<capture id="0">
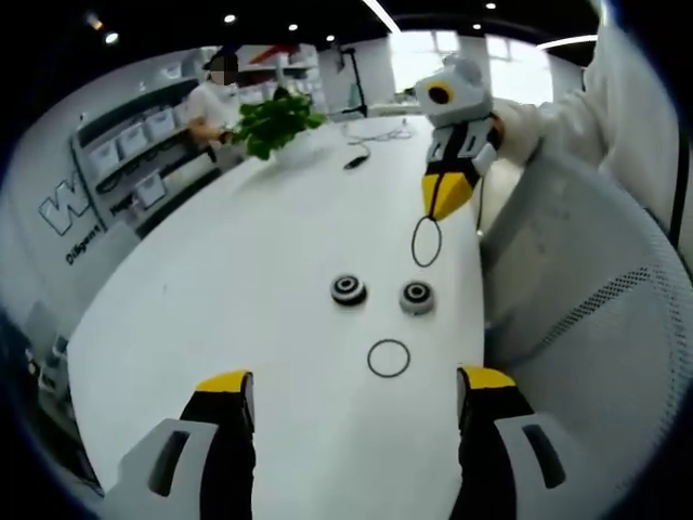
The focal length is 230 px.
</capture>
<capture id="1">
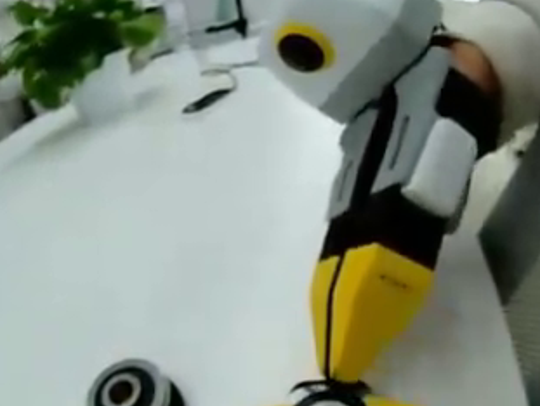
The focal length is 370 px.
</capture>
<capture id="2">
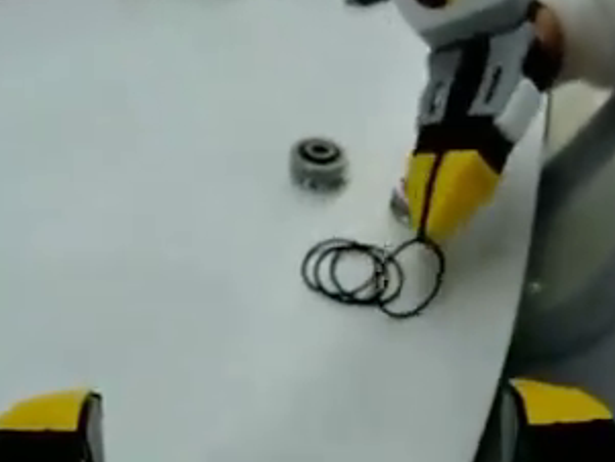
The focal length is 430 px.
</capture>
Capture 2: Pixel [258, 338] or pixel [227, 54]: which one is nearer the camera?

Pixel [258, 338]

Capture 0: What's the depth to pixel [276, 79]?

2475 mm

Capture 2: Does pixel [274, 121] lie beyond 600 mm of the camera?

No

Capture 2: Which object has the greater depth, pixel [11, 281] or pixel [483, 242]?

Pixel [483, 242]

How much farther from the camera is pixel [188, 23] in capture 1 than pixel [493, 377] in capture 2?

4252 mm

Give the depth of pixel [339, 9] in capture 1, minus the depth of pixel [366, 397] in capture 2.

-63 mm

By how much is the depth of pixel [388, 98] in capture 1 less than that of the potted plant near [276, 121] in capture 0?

481 mm

